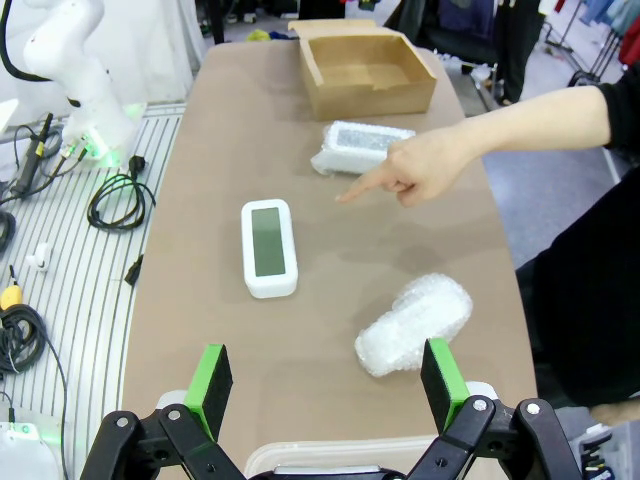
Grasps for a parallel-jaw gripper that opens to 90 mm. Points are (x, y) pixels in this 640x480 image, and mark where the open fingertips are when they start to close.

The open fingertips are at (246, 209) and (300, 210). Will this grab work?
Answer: No

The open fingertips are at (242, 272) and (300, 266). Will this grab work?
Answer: Yes

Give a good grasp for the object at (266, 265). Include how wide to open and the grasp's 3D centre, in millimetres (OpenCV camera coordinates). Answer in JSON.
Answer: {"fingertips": [[239, 255], [300, 248]], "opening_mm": 89, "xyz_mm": [-74, 6, 525]}

